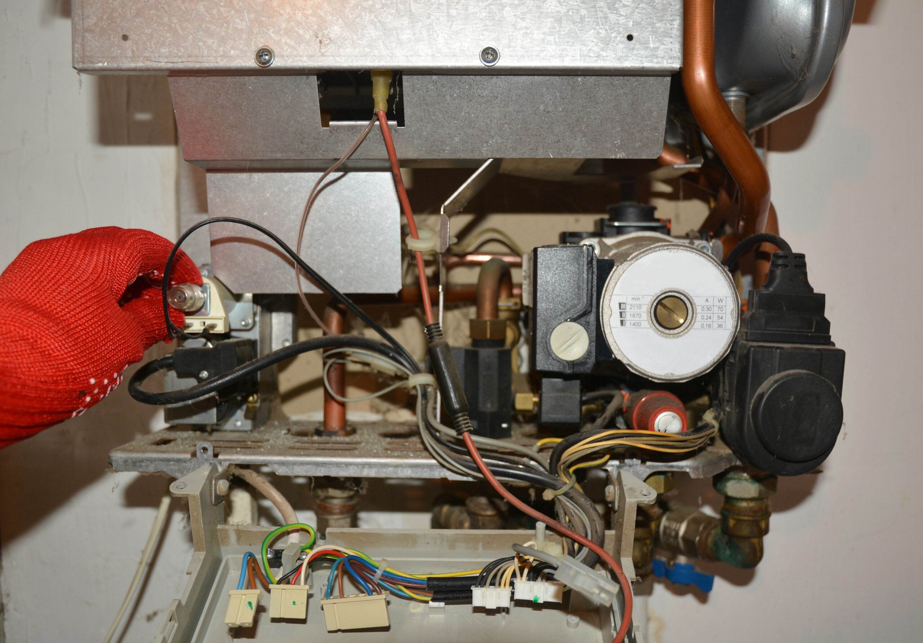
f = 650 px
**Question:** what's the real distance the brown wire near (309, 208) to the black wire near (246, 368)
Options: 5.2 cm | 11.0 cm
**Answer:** 11.0 cm

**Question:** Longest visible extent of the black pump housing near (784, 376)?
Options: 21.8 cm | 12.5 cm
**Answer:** 12.5 cm

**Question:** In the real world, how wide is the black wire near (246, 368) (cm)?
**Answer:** 0.8 cm

